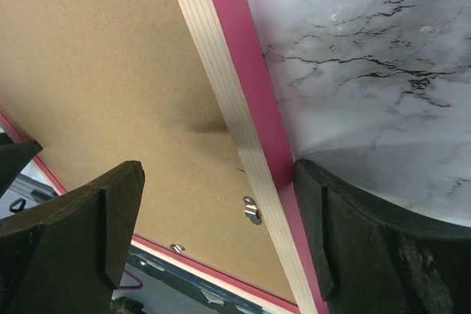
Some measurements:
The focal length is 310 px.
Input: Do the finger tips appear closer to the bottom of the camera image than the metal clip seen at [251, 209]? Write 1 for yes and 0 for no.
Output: 0
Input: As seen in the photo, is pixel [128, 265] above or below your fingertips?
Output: below
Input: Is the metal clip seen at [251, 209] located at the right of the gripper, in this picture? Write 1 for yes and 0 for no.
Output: 1
